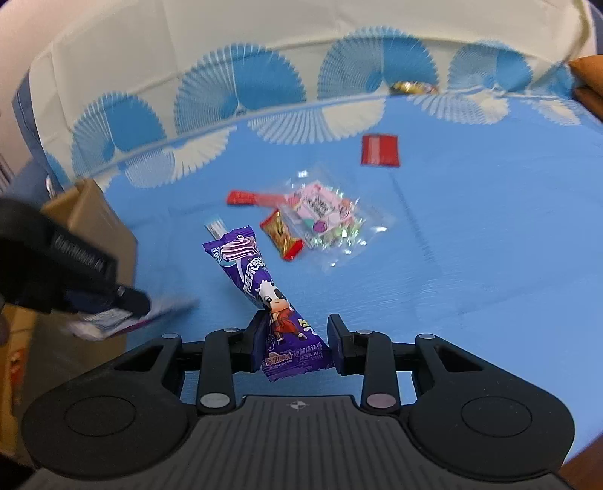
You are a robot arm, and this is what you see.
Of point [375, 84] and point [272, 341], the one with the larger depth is point [375, 84].
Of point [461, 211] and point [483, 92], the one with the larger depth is point [483, 92].
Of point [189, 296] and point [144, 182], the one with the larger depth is point [144, 182].
